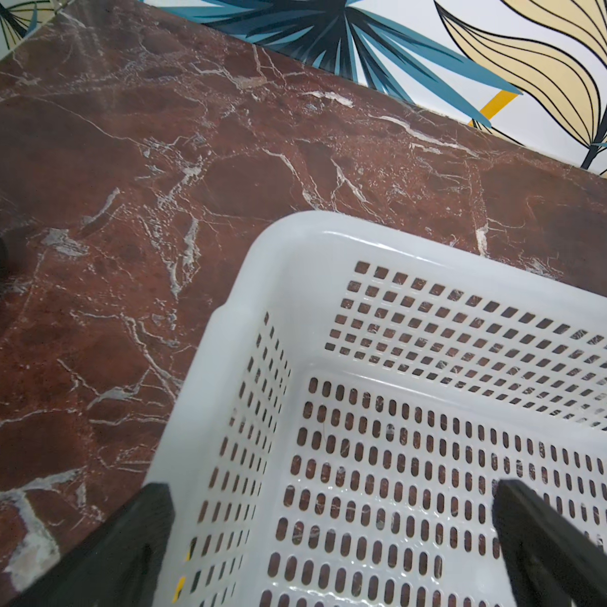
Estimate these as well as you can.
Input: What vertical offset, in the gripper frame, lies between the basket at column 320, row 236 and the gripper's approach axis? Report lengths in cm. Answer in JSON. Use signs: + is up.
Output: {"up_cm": 4.1}
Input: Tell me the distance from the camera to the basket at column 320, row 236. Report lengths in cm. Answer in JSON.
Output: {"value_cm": 16.1}
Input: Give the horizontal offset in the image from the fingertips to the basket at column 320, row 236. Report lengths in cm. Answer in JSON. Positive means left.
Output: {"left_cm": 0.5}
